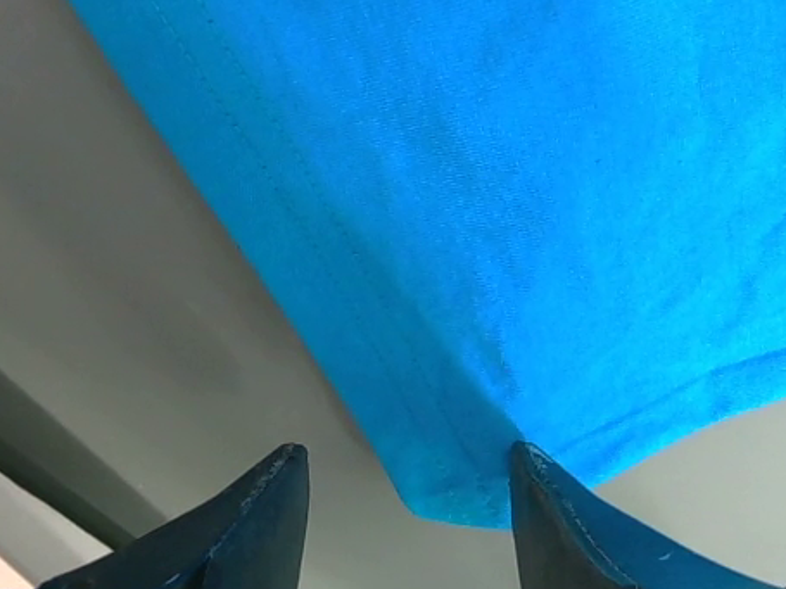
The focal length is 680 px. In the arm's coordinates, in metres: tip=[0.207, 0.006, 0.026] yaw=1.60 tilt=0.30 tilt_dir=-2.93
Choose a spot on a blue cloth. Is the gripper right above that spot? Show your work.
Blue cloth: at (591, 208)
Going straight down, the gripper lands at: (410, 424)
Error right in the picture ≈ 0.036 m
Error up in the picture ≈ 0.053 m
Picture right, in the arm's axes = (cos(yaw), sin(yaw)) = (cos(1.60), sin(1.60)) = (-0.029, 1.000)
Picture up, in the arm's axes = (-sin(yaw), cos(yaw)) = (-1.000, -0.029)
Move = error right · picture right + error up · picture up = 0.036 · (-0.029, 1.000) + 0.053 · (-1.000, -0.029) = (-0.054, 0.034) m
Goal = tip + move = (0.207, 0.006) + (-0.054, 0.034) = (0.153, 0.040) m
Distance to move = √((-0.054)² + 0.034²) = 0.064 m
Lined up (within 0.02 m)? 0.064 ≥ 0.02, so no
